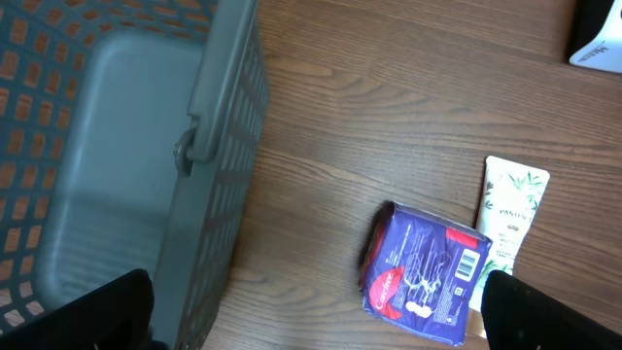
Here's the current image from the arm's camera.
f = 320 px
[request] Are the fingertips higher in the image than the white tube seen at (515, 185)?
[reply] No
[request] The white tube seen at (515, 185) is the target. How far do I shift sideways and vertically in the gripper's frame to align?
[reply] 24.8cm to the right; 10.6cm down
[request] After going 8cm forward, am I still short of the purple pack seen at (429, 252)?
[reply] Yes
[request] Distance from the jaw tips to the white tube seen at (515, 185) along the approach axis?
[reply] 26.9cm
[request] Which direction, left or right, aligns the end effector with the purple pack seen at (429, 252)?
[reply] Right
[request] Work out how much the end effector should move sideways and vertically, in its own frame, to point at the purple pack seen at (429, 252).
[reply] 12.9cm to the right; 15.5cm down
